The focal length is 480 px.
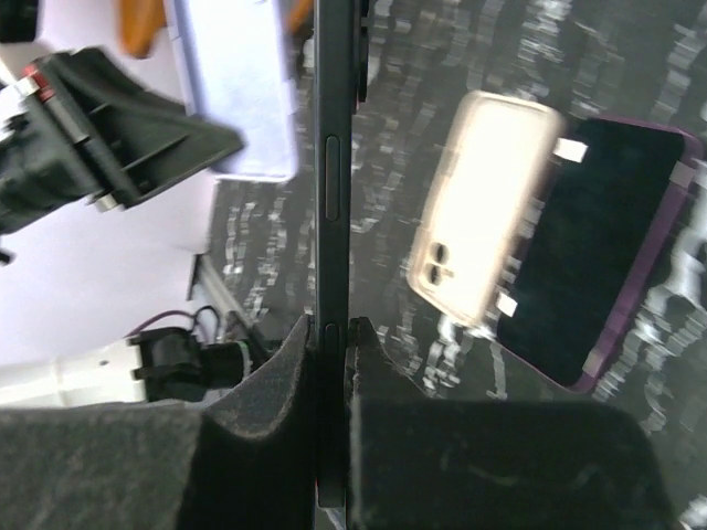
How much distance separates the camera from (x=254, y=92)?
0.981 ft

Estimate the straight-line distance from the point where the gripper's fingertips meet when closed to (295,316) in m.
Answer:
0.419

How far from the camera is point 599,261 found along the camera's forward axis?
26.0cm

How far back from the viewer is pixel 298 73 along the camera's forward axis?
22.53 inches

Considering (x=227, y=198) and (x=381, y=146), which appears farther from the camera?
(x=227, y=198)

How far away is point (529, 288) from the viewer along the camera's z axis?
293 millimetres

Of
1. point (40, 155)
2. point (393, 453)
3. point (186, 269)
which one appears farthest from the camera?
point (186, 269)

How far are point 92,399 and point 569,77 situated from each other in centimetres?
55.6

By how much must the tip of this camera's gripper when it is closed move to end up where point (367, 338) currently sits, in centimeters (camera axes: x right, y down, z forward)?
(0.9, -0.1, -2.9)

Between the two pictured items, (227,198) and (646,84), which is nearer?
(646,84)

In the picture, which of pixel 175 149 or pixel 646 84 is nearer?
pixel 646 84

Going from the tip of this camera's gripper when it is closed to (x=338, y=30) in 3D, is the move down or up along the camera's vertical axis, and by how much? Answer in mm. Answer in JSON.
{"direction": "up", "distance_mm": 65}

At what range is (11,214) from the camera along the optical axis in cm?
34.2

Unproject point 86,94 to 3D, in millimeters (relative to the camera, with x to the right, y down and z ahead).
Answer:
(-167, -107, 301)

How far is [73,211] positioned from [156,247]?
0.449 feet

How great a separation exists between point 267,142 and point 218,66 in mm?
54

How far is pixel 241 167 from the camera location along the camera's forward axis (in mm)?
330

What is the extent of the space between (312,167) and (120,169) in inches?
10.01

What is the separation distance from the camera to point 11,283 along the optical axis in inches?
28.90

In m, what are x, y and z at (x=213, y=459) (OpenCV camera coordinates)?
(-0.011, 0.015, 0.038)

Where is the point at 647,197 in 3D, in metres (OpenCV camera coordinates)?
(0.150, -0.035, 0.240)

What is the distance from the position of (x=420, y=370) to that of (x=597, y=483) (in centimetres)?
35.9

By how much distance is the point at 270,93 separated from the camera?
293 millimetres

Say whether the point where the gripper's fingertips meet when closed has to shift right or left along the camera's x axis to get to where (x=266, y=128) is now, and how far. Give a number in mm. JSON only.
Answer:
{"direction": "left", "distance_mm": 50}

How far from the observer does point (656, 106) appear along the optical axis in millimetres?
241

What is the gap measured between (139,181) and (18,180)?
81mm

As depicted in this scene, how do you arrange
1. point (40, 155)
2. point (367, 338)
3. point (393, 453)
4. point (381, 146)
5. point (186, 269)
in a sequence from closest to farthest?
point (393, 453) → point (367, 338) → point (40, 155) → point (381, 146) → point (186, 269)
